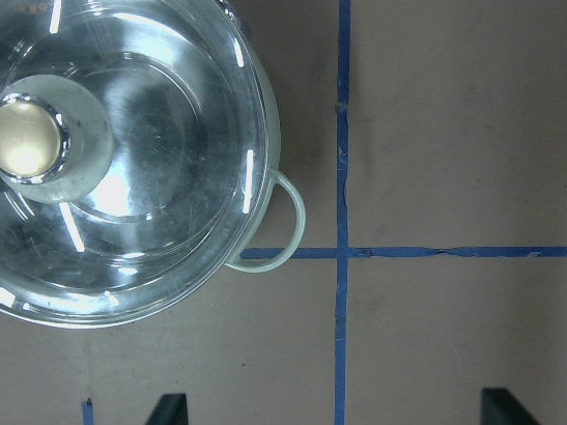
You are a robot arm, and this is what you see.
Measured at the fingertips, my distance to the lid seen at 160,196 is 26.5 cm.
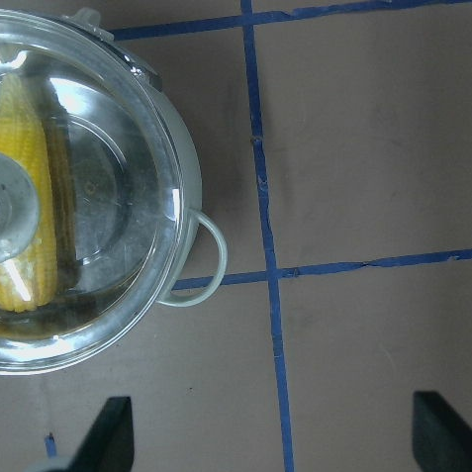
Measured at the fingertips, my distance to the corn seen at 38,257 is 23.9 cm.
